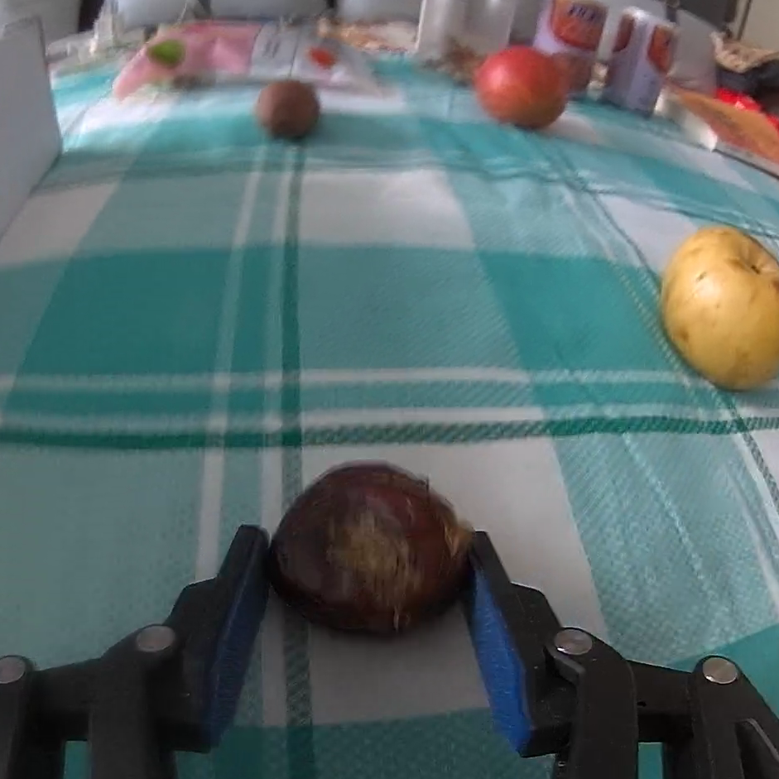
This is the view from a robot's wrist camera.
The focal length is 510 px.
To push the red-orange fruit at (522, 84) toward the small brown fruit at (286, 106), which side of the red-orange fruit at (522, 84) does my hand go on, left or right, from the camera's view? right
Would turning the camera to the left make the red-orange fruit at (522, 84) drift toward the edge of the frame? yes
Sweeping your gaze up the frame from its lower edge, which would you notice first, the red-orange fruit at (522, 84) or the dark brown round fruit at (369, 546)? the dark brown round fruit
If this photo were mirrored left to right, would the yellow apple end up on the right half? no
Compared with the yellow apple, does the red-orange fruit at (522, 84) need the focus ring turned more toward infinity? yes
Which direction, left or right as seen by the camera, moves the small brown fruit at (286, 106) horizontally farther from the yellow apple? left
